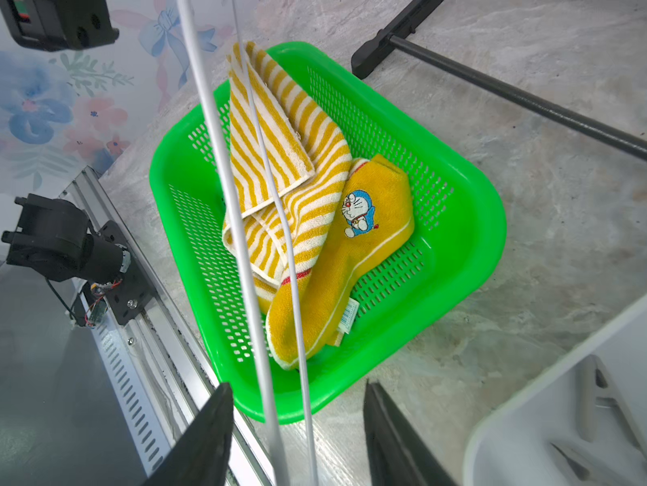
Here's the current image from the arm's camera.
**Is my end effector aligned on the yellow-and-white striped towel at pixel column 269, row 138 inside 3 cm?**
nope

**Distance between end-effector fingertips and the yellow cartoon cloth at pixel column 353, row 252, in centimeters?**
21.2 cm

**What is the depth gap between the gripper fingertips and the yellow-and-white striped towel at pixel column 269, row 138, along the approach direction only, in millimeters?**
249 mm

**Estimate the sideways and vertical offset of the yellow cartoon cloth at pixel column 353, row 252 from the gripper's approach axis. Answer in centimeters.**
5.0 cm to the right / 5.3 cm down

